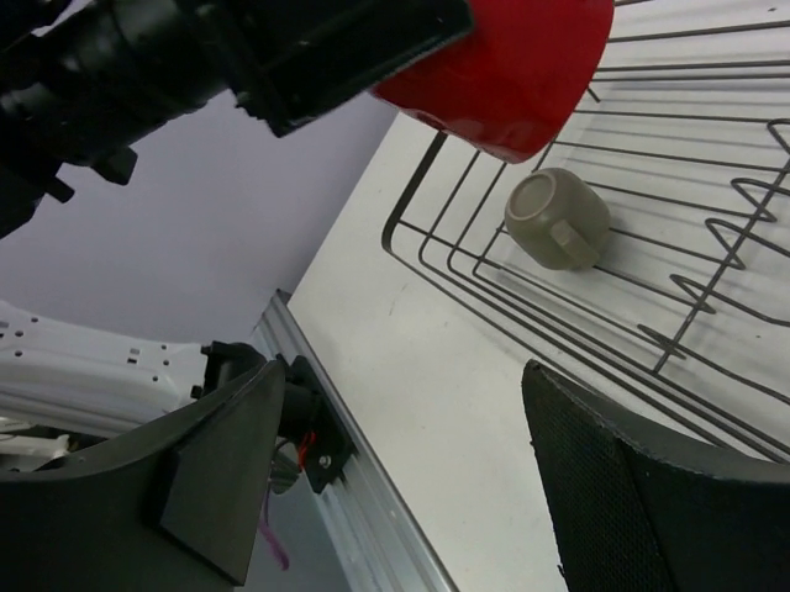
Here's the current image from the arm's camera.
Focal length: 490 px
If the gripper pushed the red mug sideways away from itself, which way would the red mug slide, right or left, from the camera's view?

Right.

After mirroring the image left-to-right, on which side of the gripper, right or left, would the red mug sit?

Left.

